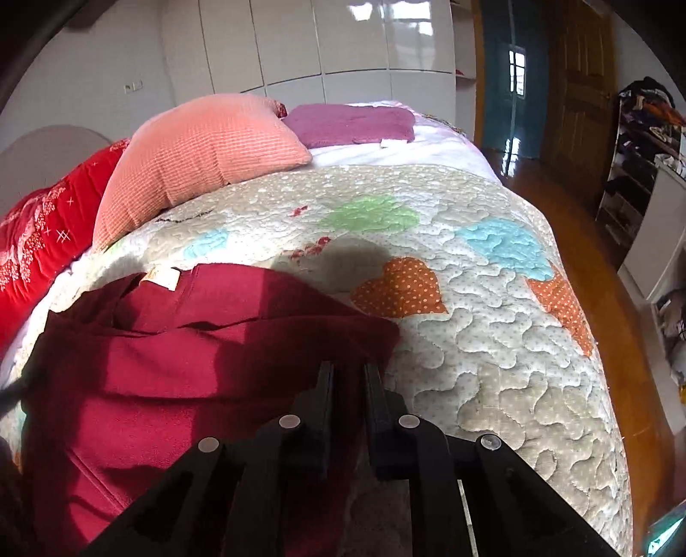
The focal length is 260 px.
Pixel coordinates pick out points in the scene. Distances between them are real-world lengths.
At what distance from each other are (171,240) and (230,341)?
0.743 feet

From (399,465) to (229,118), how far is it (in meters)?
0.46

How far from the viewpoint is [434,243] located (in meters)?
0.21

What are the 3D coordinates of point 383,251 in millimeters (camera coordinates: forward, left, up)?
(204, -31, 41)

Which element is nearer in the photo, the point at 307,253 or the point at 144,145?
the point at 307,253

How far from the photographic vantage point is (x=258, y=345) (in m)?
0.14

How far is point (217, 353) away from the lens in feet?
0.46

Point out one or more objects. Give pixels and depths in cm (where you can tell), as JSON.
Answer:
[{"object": "wooden floor", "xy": [634, 342]}, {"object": "pale label", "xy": [161, 277], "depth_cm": 20.6}, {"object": "purple cloth", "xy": [351, 124], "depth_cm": 49.0}, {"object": "garment", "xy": [192, 351], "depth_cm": 14.3}]

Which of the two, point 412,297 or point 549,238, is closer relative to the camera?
point 412,297

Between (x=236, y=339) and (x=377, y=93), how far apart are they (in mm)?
1842

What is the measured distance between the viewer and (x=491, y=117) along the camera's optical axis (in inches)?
71.88

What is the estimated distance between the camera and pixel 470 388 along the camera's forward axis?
4.88 inches

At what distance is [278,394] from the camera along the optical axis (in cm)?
12.5

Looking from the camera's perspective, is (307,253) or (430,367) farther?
(307,253)

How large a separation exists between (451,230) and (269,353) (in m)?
0.18

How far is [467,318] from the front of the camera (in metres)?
0.15

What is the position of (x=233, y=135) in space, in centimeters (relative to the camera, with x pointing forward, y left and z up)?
(31.1, 16.5, 25.1)

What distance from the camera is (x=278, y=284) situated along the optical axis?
0.613 ft
